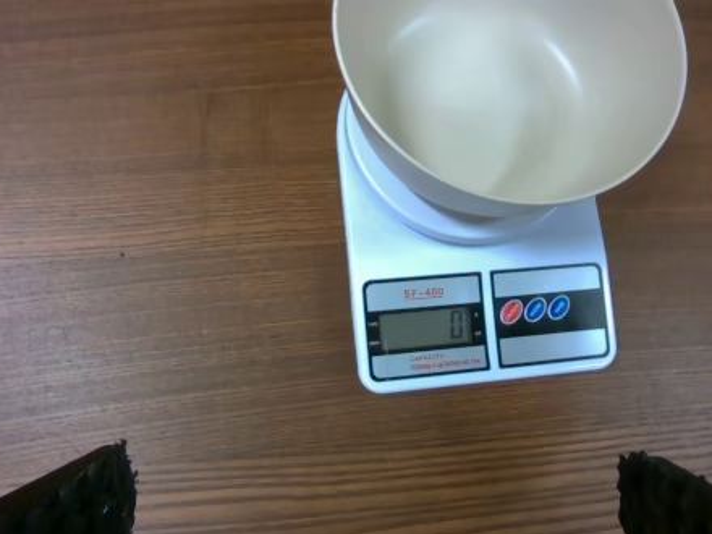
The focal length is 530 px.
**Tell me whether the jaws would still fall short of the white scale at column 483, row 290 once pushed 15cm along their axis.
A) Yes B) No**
A

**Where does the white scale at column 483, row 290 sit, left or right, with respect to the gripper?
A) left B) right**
B

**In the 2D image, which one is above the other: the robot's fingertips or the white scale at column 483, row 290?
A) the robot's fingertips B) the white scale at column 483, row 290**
B

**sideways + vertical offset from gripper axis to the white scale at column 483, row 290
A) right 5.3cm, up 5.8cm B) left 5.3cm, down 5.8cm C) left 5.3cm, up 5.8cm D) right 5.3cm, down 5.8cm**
D

